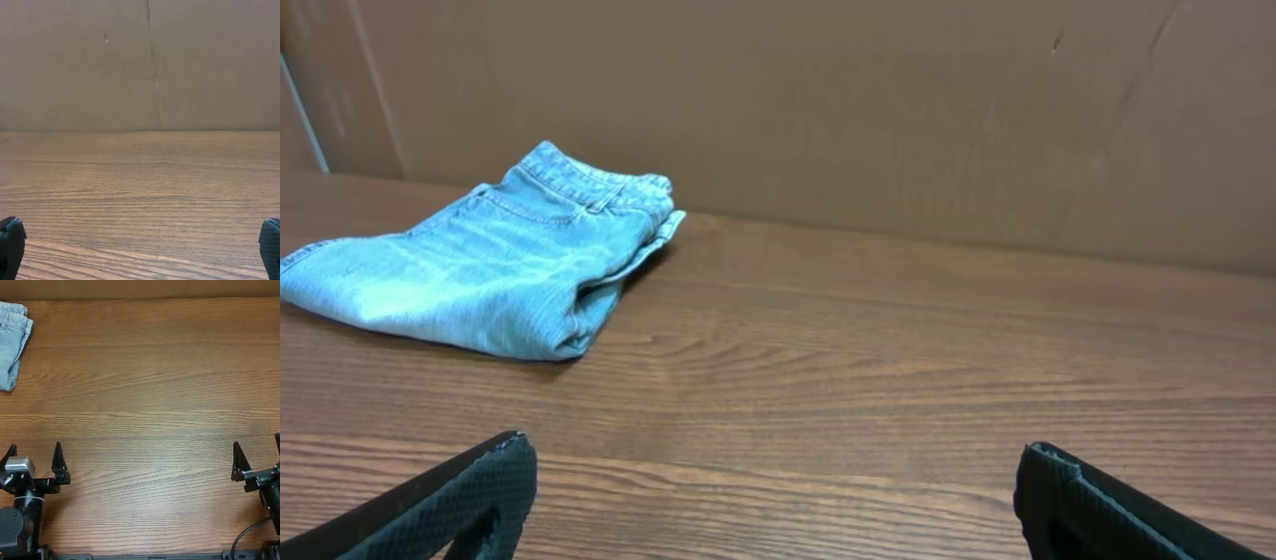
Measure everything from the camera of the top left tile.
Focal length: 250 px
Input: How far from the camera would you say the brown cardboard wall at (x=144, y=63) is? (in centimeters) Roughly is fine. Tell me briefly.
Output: Along the camera's viewing axis, the brown cardboard wall at (x=144, y=63) is 57 centimeters out.
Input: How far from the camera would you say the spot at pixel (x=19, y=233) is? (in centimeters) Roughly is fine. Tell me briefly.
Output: Along the camera's viewing axis, the spot at pixel (x=19, y=233) is 9 centimeters out.
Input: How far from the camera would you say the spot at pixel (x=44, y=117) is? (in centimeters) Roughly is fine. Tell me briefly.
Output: Along the camera's viewing axis, the spot at pixel (x=44, y=117) is 71 centimeters out.
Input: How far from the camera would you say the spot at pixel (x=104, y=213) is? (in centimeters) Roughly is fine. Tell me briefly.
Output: Along the camera's viewing axis, the spot at pixel (x=104, y=213) is 39 centimeters out.
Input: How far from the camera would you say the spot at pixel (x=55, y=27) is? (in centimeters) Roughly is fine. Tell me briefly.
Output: Along the camera's viewing axis, the spot at pixel (x=55, y=27) is 57 centimeters out.
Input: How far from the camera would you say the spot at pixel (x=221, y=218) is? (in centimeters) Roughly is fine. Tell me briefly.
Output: Along the camera's viewing axis, the spot at pixel (x=221, y=218) is 35 centimeters out.
